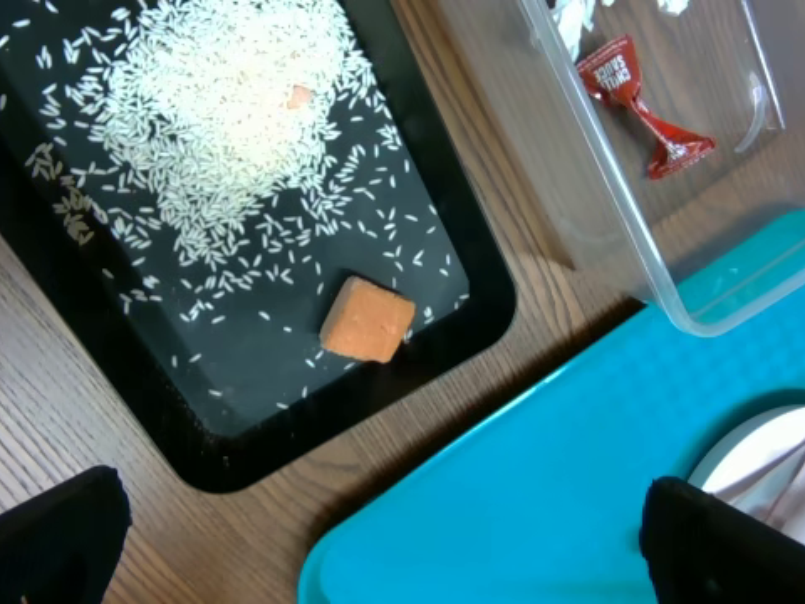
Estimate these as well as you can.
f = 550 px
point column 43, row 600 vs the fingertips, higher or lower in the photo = lower
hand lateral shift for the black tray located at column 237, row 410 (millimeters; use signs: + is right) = -80
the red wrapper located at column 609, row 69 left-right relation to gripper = right
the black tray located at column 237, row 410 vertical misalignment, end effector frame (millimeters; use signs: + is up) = -108
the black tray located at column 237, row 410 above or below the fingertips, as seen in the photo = above
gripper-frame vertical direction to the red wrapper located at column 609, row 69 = up
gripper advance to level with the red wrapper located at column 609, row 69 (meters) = 0.232
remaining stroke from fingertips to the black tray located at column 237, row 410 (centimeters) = 16.7
